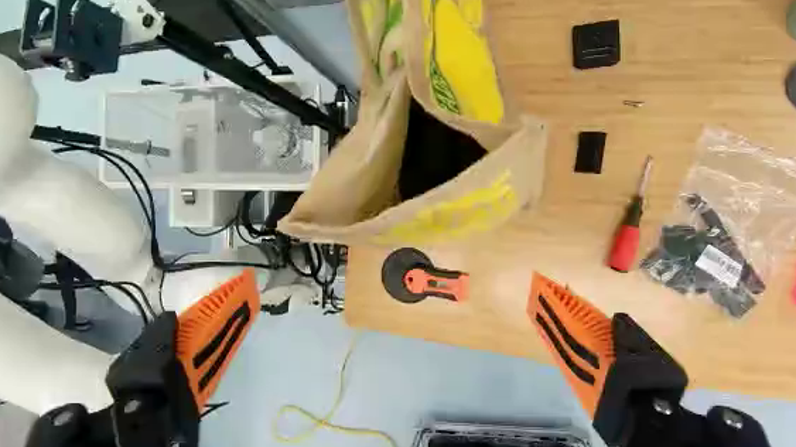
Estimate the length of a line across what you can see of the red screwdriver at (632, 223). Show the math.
Real span ~ 15.3 cm
Edge pixels: (617, 270), (649, 172)
Apparent span = sqrt((649 - 617)**2 + (270 - 172)**2) = 103 px
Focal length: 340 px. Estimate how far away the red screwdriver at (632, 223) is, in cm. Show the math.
Depth = focal length * real span / apparent span = 340 * 15.3 / 103 = 50.5 cm
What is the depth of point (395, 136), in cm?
31.2
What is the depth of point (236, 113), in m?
0.802
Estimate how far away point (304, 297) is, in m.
0.896
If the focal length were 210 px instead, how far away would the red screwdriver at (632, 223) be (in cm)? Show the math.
Depth = focal length * real span / apparent span = 210 * 15.3 / 103 = 31.2 cm
